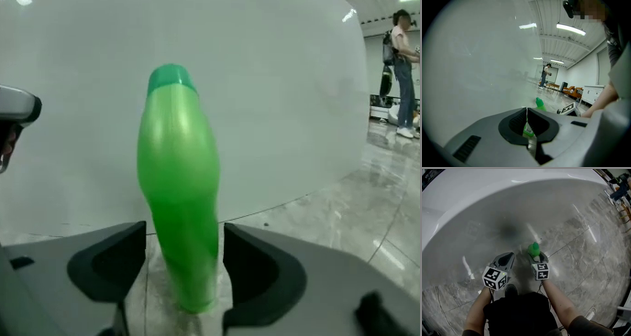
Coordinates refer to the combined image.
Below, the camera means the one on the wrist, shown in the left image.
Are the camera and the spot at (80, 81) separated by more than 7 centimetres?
yes
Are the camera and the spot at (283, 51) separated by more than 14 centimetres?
yes
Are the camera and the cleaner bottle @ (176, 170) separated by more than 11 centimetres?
no
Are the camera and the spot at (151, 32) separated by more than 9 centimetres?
yes
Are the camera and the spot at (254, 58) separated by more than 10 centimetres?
yes
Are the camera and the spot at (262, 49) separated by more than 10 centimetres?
yes
